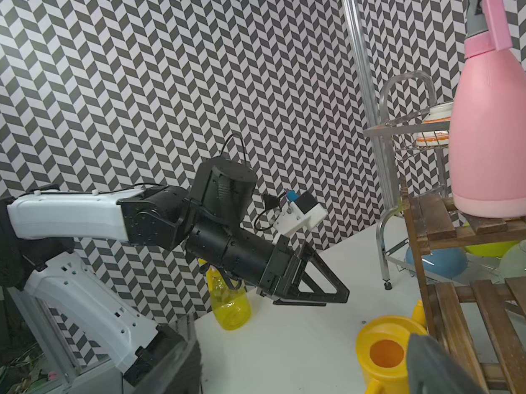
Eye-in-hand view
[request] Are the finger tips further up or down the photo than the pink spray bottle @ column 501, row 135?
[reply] In the photo, the finger tips appear further down.
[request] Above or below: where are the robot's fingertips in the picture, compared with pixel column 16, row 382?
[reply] The robot's fingertips appear above pixel column 16, row 382 in the picture.
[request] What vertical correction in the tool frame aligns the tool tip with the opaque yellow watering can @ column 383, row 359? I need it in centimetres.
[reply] Move the gripper 24.5 cm down.
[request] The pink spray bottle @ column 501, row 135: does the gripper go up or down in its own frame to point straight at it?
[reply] Shift up.
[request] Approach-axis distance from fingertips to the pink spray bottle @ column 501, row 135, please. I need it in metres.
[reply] It's 0.163 m.
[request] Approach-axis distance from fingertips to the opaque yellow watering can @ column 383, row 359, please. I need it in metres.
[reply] It's 0.161 m.
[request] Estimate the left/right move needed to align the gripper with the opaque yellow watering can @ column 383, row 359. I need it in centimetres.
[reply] I'd say 12.6 cm to the right.
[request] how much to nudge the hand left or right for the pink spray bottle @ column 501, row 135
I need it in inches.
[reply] Approximately 7.0 in to the right.
